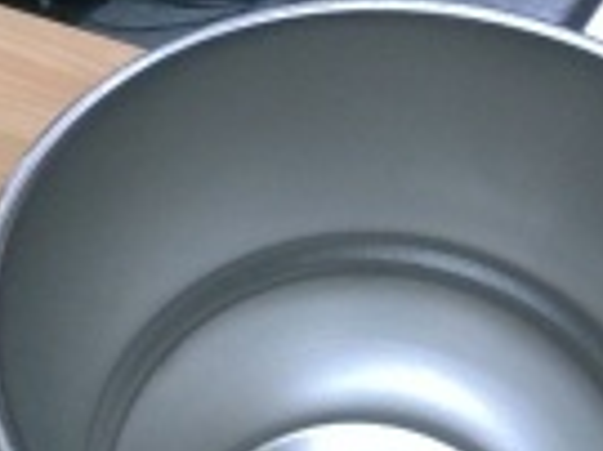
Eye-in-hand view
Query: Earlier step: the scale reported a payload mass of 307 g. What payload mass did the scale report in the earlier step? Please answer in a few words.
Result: 307 g
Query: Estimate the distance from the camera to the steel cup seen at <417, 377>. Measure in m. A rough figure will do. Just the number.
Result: 0.14
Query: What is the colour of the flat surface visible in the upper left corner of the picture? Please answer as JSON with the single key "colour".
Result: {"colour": "light brown"}
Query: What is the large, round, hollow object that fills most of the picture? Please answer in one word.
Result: Container
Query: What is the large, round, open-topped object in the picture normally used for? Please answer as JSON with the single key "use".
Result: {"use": "holding contents"}
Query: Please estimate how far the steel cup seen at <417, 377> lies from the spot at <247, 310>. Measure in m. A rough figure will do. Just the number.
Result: 0.03
